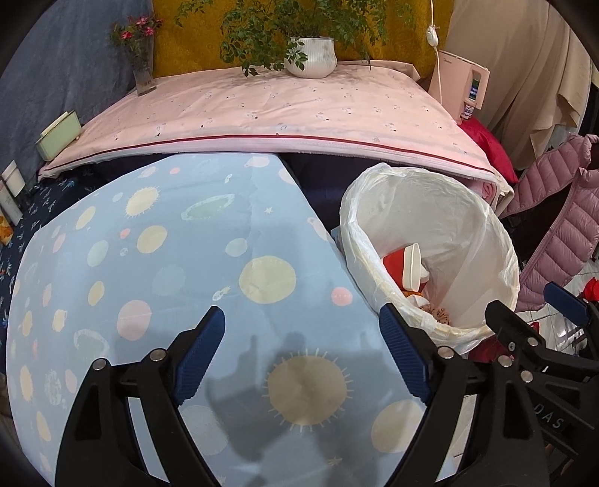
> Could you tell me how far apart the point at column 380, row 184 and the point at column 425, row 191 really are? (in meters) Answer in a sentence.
The distance of the point at column 380, row 184 from the point at column 425, row 191 is about 0.087 m.
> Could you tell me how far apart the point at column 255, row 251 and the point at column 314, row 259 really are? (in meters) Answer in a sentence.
The distance of the point at column 255, row 251 from the point at column 314, row 259 is about 0.061 m.
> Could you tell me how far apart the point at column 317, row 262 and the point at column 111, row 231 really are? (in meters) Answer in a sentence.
The distance of the point at column 317, row 262 from the point at column 111, row 231 is about 0.295 m.
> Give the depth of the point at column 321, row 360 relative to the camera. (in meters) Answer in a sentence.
The depth of the point at column 321, row 360 is 0.169 m.
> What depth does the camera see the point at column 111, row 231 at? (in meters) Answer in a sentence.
The point at column 111, row 231 lies at roughly 0.253 m from the camera.
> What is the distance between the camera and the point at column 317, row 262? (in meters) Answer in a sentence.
The camera sees the point at column 317, row 262 at a depth of 0.226 m.
